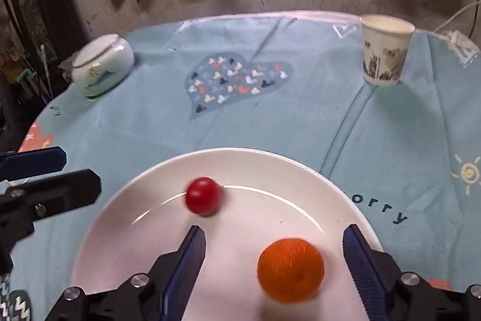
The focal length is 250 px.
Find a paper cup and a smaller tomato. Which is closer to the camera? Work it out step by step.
Paper cup: at (387, 36), depth ≈ 24.9 cm
Smaller tomato: at (204, 192), depth ≈ 19.9 cm
Compare the depths: 19.9 < 24.9
Closer: smaller tomato
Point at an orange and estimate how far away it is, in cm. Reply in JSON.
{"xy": [291, 266], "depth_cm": 15.0}
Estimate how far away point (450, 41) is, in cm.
35.0
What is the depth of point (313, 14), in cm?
44.7
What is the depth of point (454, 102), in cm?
26.6
